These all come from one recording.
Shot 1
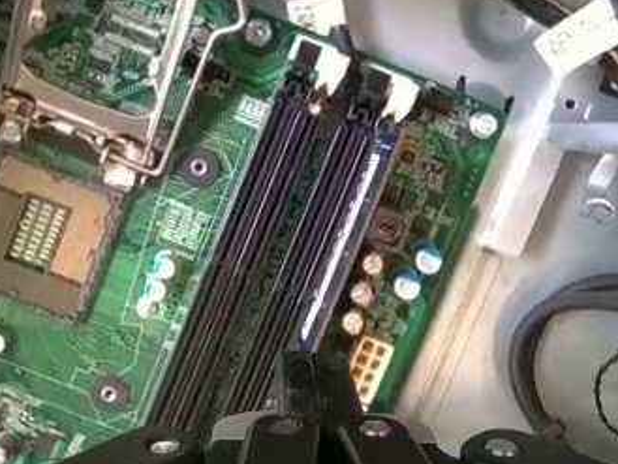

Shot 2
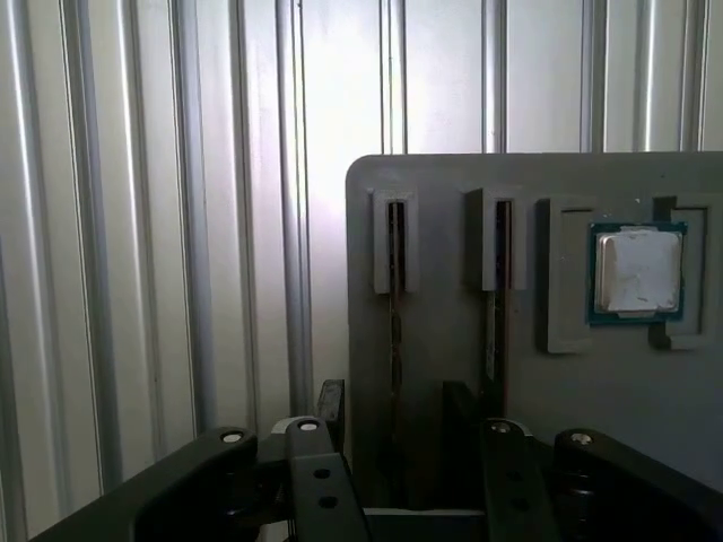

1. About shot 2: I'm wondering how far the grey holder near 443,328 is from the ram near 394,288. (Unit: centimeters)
3.0 cm
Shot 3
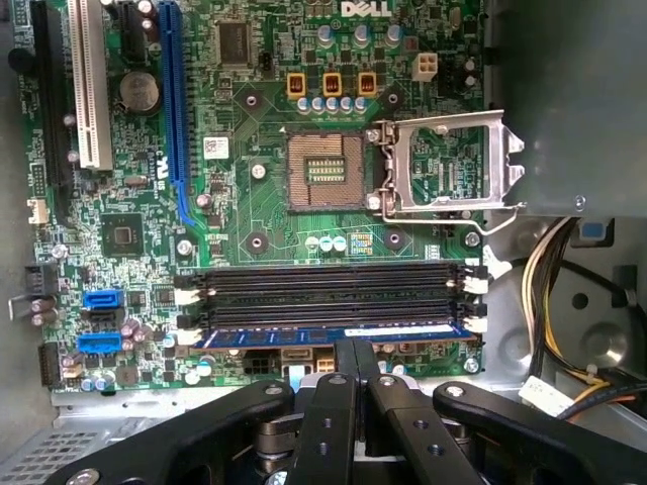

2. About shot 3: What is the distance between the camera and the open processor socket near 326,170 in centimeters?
21.4 cm
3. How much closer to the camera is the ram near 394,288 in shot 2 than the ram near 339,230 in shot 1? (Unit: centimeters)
6.6 cm
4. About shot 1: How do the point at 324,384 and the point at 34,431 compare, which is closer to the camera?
the point at 324,384
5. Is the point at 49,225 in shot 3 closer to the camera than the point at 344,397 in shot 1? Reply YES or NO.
NO
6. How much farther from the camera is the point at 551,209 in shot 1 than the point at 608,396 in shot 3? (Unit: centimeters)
6.0 cm
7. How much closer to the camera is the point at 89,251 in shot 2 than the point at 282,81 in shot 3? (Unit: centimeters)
3.8 cm
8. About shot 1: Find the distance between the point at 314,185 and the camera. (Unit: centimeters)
21.8 cm
